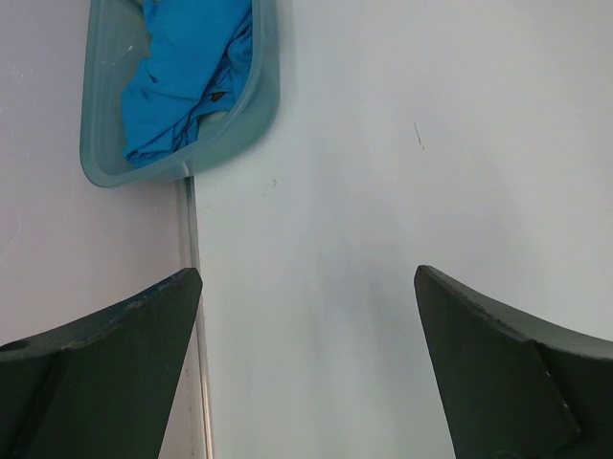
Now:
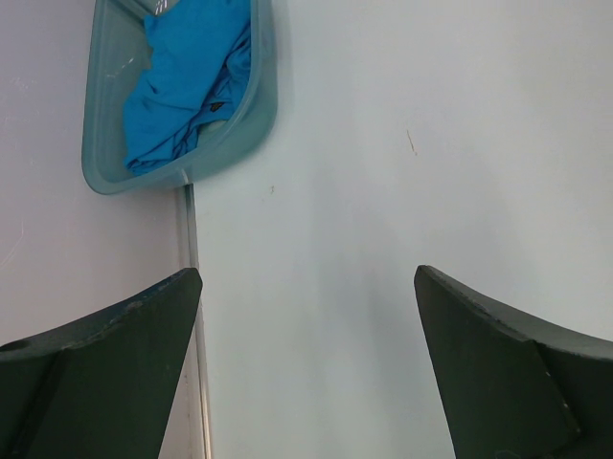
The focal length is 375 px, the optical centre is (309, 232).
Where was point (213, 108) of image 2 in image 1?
[213, 98]
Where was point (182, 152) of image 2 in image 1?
[182, 144]
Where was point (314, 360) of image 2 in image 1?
[316, 357]
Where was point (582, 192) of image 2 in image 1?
[597, 189]
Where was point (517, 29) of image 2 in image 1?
[532, 16]
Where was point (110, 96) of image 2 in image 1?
[109, 85]
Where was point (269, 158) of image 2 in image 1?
[271, 150]
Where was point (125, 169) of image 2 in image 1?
[125, 161]
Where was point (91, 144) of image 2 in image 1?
[89, 135]
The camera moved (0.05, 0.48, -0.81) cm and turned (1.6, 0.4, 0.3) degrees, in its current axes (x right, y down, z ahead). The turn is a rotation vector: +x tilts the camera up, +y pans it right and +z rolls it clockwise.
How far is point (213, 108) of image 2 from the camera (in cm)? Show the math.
Match in image 1: (213, 98)
Lens distortion: small
Without the rotation = (213, 98) rotated by (-1.6, -0.4, -0.3) degrees = (210, 110)
Shift in x = 210 − 213 = -3 px, too small to triangulate
Depth by eye ≈ 41.8 cm
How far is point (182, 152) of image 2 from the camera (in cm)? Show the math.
Match in image 1: (182, 144)
Lens distortion: small
Without the rotation = (182, 144) rotated by (-1.6, -0.4, -0.3) degrees = (179, 155)
Shift in x = 179 − 182 = -3 px, too small to triangulate
Depth by eye ≈ 43.1 cm
